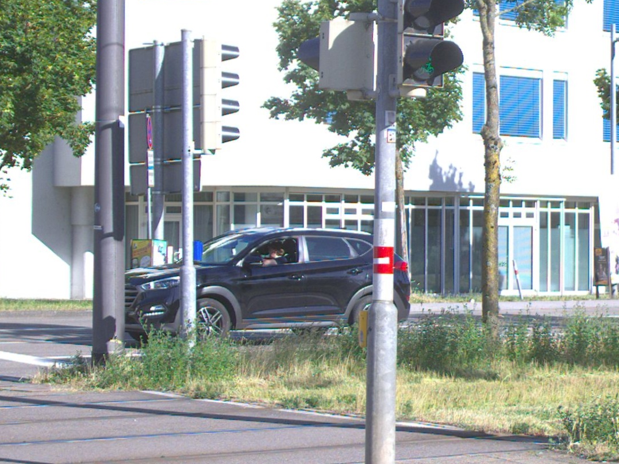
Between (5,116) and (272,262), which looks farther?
(5,116)

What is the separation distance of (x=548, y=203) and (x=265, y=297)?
38.7 m

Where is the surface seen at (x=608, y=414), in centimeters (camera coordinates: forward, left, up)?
(1579, -241, -147)

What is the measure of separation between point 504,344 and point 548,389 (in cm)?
317

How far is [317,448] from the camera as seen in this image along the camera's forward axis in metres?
13.4

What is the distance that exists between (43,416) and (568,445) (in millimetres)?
4737

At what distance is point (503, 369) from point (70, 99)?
2427cm

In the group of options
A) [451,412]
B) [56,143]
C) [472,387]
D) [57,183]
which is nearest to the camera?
[451,412]

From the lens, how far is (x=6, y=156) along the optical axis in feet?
148

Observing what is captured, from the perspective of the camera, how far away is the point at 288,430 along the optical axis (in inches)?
597

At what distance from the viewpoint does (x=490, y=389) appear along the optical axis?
18386 mm

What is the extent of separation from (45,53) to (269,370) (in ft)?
57.1

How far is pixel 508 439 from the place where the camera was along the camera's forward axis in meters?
14.1

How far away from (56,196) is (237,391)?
3502 centimetres

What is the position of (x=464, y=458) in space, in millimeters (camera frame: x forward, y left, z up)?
(12855, -1012, -1476)

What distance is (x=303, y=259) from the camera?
2757 cm

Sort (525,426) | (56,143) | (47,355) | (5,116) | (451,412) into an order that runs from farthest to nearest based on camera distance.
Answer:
(56,143)
(5,116)
(47,355)
(451,412)
(525,426)

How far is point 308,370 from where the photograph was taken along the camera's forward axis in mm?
19412

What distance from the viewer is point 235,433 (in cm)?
1450

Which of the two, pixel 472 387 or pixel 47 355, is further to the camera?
pixel 47 355

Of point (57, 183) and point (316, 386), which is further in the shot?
point (57, 183)

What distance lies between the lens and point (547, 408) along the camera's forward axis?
16362mm

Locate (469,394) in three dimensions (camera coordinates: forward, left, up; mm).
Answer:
(17595, -1437, -1444)
